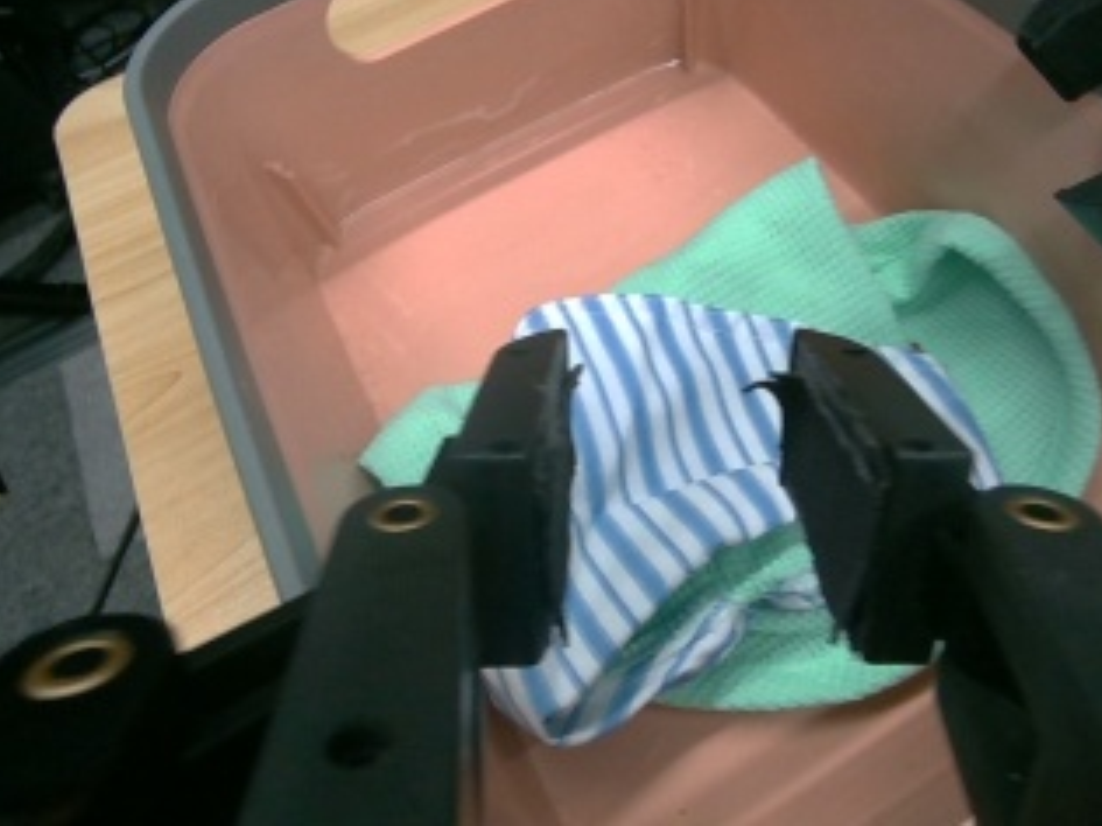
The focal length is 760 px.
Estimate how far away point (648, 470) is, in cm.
18.9
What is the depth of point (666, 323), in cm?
20.4
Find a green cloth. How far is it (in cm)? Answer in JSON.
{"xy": [921, 278], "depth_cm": 21.7}
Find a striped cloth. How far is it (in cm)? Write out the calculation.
Position in the image: (680, 498)
Edge pixels: (645, 703), (686, 306)
Size in pixels = sqrt((686 - 645)^2 + (703 - 306)^2) = 399 px
Real size: about 10.1 cm
Depth = focal length * real size / size in pixels = 760 * 10.1 / 399 = 19.2 cm
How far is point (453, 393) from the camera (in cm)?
20.1
